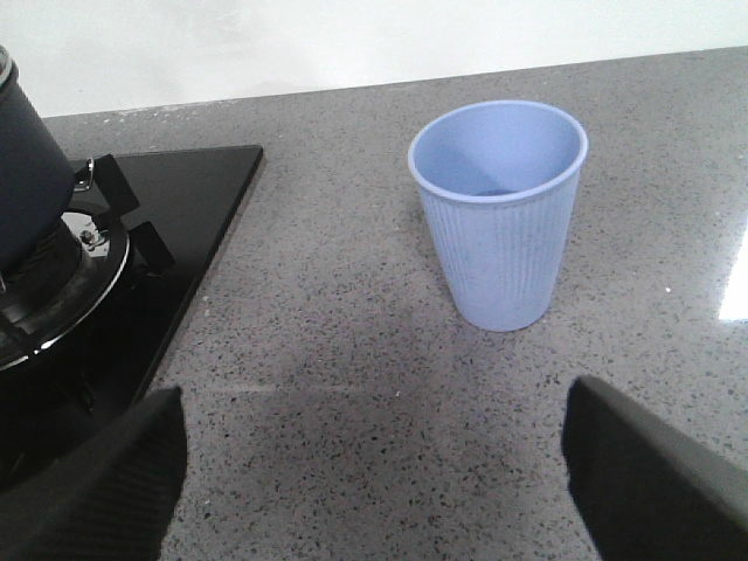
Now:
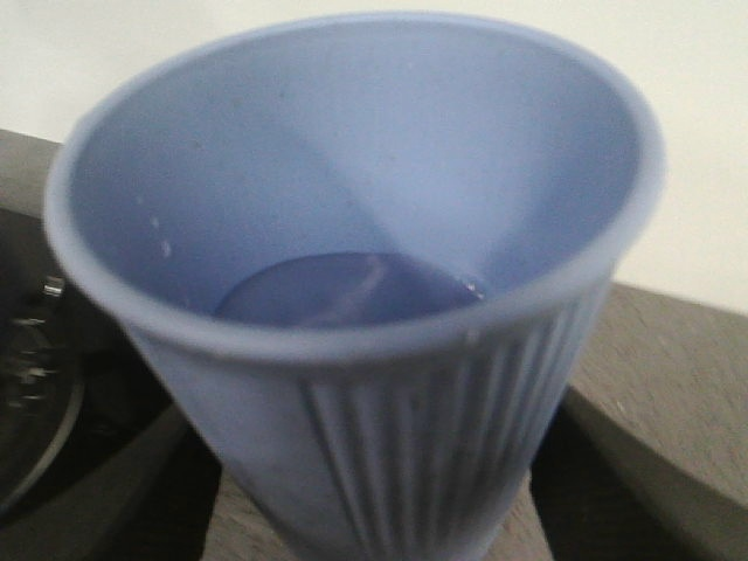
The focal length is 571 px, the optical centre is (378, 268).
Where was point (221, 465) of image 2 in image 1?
on the gripper
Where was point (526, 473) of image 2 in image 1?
on the gripper
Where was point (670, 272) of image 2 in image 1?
[535, 44]
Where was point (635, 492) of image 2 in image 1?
on the gripper
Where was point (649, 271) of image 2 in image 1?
[520, 49]
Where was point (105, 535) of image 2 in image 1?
on the gripper
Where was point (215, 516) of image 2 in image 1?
on the gripper
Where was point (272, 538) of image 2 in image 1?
on the gripper
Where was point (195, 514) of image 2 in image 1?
on the gripper
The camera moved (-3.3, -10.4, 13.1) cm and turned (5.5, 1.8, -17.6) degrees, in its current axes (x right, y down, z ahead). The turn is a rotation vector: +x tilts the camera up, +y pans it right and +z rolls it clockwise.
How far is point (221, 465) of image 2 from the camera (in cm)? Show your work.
Same point in image 1: it moves with the camera, so can't triangulate
Estimated depth ~ 8.3 cm
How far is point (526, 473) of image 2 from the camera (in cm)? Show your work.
Same point in image 1: it moves with the camera, so can't triangulate
Estimated depth ~ 7.9 cm
